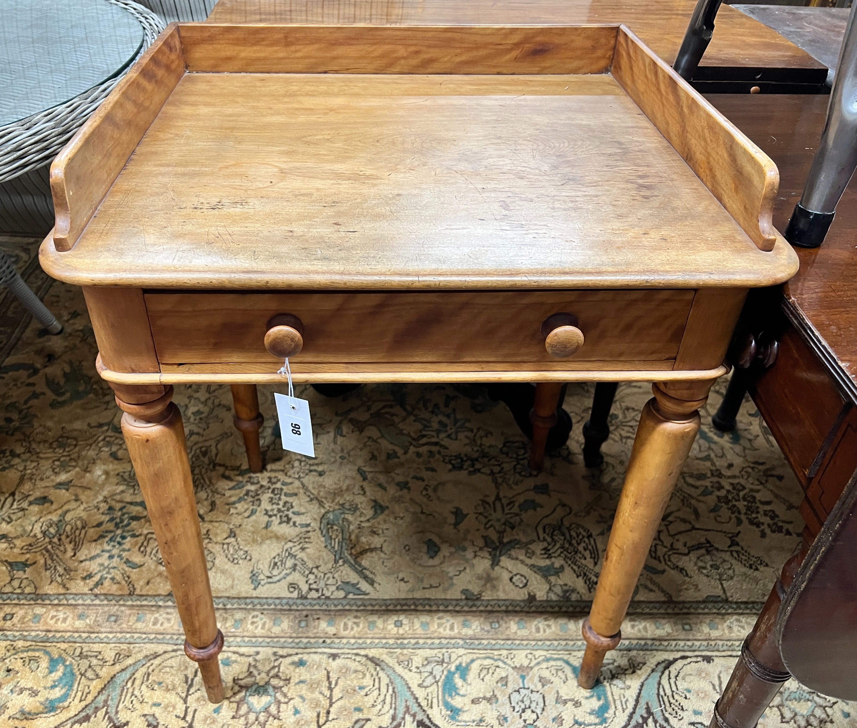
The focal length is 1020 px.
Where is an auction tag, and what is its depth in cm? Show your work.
Position in the image: (295, 424)
Edge pixels: (284, 394), (310, 456)
Size in the image = sqrt((310 - 284)^2 + (456 - 394)^2) = 67 px
Physical size ≈ 7.7 cm
Distance = focal length * physical size / size in the image = 1020 * 7.7 / 67 = 117.2 cm
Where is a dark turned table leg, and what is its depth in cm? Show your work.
Position in the image: (598, 423)
Edge pixels: (589, 467), (607, 382)
Size in the image = sqrt((607 - 589)^2 + (467 - 382)^2) = 87 px
Physical size ≈ 15.3 cm
Distance = focal length * physical size / size in the image = 1020 * 15.3 / 87 = 179.4 cm
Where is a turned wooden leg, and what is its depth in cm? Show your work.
Position in the image: (175, 519)
Edge pixels: (141, 388), (218, 701)
Size in the image = sqrt((218 - 141)^2 + (701 - 388)^2) = 322 px
Physical size ≈ 38.2 cm
Distance = focal length * physical size / size in the image = 1020 * 38.2 / 322 = 121.0 cm
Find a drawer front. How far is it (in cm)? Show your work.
Position in the image: (419, 325)
Edge pixels: (153, 325), (685, 320)
Size in the image = sqrt((685 - 153)^2 + (325 - 320)^2) = 532 px
Physical size ≈ 55.4 cm
Distance = focal length * physical size / size in the image = 1020 * 55.4 / 532 = 106.2 cm
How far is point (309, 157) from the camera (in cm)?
119.1
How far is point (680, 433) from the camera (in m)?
1.174
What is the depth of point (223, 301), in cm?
103.9
